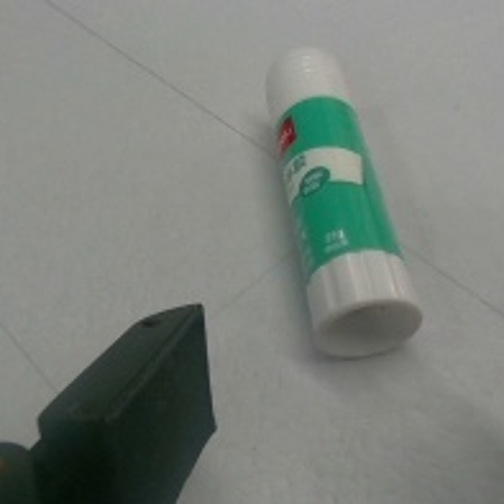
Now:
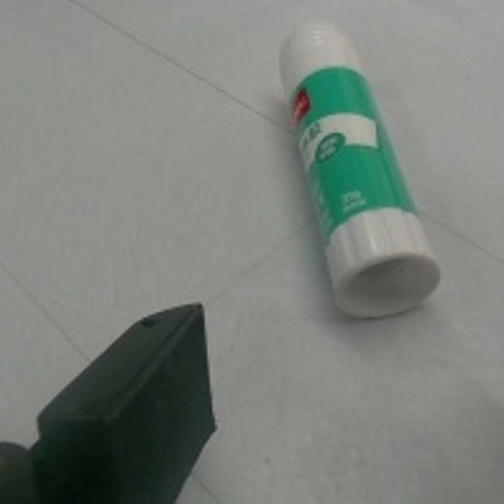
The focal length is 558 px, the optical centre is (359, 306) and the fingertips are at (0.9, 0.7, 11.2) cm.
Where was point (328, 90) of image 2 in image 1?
[314, 121]
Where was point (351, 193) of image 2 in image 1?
[334, 232]
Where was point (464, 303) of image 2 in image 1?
[445, 344]
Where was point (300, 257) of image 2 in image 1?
[280, 290]
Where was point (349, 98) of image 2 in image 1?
[335, 130]
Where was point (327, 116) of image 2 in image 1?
[313, 148]
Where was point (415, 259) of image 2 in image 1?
[397, 304]
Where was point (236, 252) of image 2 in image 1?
[215, 282]
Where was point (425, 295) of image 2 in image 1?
[407, 336]
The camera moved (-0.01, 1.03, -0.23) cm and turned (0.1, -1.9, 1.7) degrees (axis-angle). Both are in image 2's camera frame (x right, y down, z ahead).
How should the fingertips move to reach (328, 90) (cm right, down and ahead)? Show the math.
In image 1: (314, 121)
Lens distortion: small
Without the rotation = (314, 121) rotated by (-0.1, 1.9, -1.7) degrees = (327, 124)
Parallax in y = 124 - 90 = 34 px
Pixels from centre = 124 - 306 = -182 px
Depth = (focal length * move down - pixels from centre * move ahead) / parallax = (558 * 1.03 - (-182) * (-0.23)) / 34 = (574.74 - 41.86) / 34 = 532.88 / 34 = 15.7 cm
Right of the camera = (x - centre x) * depth / focal length = (328 - 359) * 15.7 / 558 = -0.9 cm
Down from the camera = (y - centre y) * depth / focal length = (90 - 306) * 15.7 / 558 = -6.1 cm
From the fingertips = (right, down, depth) - fingertips = (-0.9, -6.1, 15.7) - (0.9, 0.7, 11.2) = (-1.8, -6.8, 4.5) cm
If I closed now, would that point be between the fingertips? no
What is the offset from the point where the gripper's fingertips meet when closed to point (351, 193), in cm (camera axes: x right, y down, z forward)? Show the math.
In image 1: (334, 232)
Lens distortion: small
Without the rotation = (334, 232) rotated by (-0.1, 1.9, -1.7) degrees = (350, 234)
Parallax in y = 234 - 193 = 41 px
Pixels from centre = 234 - 306 = -72 px
Depth = (focal length * move down - pixels from centre * move ahead) / parallax = (558 * 1.03 - (-72) * (-0.23)) / 41 = (574.74 - 16.56) / 41 = 558.18 / 41 = 13.6 cm
Right of the camera = (x - centre x) * depth / focal length = (351 - 359) * 13.6 / 558 = -0.2 cm
Down from the camera = (y - centre y) * depth / focal length = (193 - 306) * 13.6 / 558 = -2.8 cm
From the fingertips = (right, down, depth) - fingertips = (-0.2, -2.8, 13.6) - (0.9, 0.7, 11.2) = (-1.1, -3.5, 2.4) cm
If I closed now, would that point be between the fingertips? no
